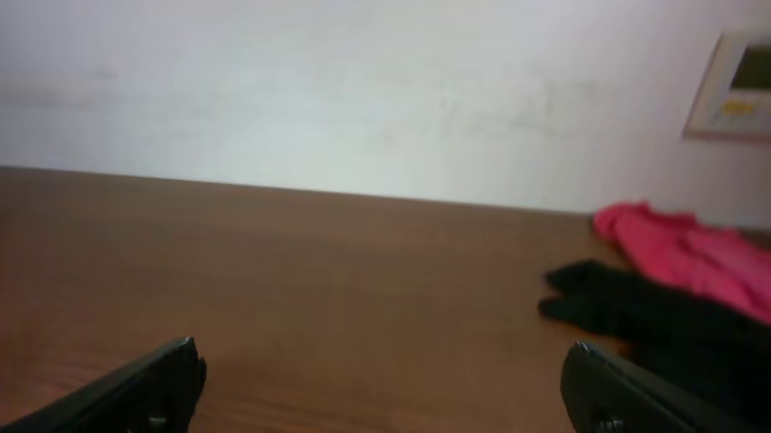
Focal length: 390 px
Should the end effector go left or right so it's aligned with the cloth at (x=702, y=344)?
right

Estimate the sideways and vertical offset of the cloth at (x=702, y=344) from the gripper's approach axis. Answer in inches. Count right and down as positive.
10.3, 6.2

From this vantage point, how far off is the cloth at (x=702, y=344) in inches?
12.5

